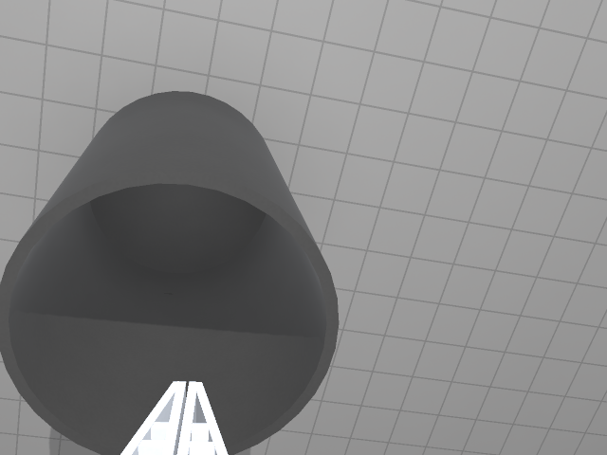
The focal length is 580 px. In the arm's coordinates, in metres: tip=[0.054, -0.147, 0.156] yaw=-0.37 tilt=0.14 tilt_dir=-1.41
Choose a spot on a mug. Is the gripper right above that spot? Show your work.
Mug: pixel (168, 282)
Where the gripper would land: (189, 237)
Offset right in the image ≈ -0.008 m
Offset up in the image ≈ -0.017 m
Image right, in the arm's axes = (cos(yaw), sin(yaw)) = (cos(-0.37), sin(-0.37)) = (0.932, -0.362)
Image up, in the arm's axes = (-sin(yaw), cos(yaw)) = (0.362, 0.932)
Move = offset right · image right + offset up · image up = -0.008 · (0.932, -0.362) + (-0.017) · (0.362, 0.932) = (-0.014, -0.013) m
Goal = tip + move = (0.054, -0.147) + (-0.014, -0.013) = (0.040, -0.160) m
Distance to move = √((-0.014)² + (-0.013)²) = 0.019 m
Lined up (within 0.02 m)? 0.019 < 0.02, so yes
